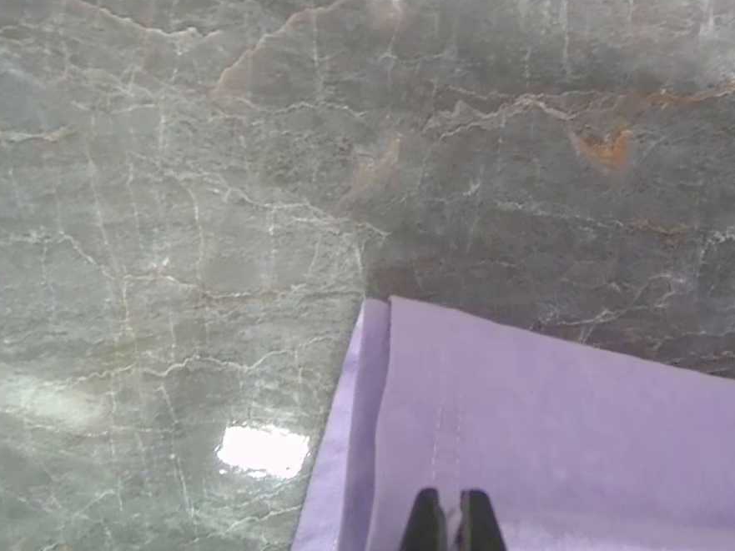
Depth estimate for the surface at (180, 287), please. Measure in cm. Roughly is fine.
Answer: 19 centimeters
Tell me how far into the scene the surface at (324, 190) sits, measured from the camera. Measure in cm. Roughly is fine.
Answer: 18 centimeters
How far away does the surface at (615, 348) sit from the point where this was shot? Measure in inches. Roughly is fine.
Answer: 8 inches
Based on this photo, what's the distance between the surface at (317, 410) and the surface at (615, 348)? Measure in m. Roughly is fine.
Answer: 0.11 meters
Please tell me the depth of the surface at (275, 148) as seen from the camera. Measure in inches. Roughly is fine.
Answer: 7 inches
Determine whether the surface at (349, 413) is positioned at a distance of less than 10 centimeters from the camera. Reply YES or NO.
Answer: NO
